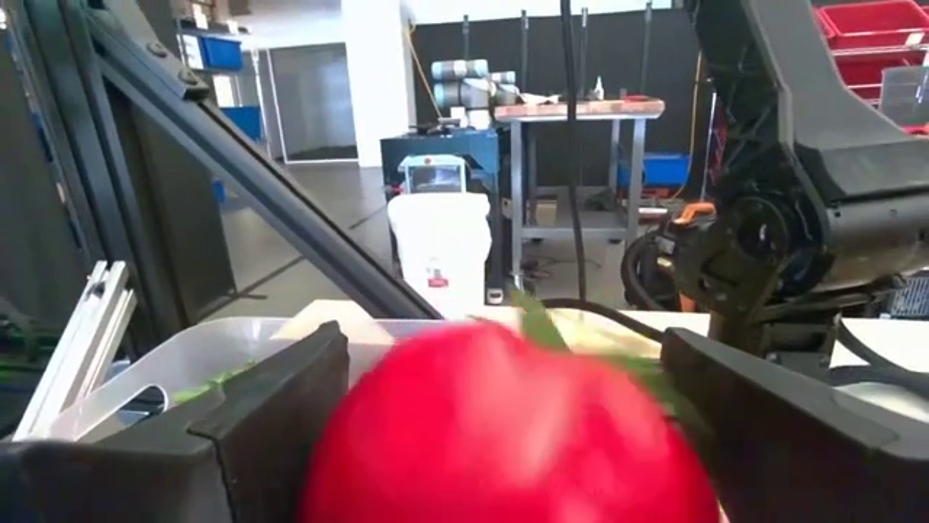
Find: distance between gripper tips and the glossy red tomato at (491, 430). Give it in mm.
42 mm
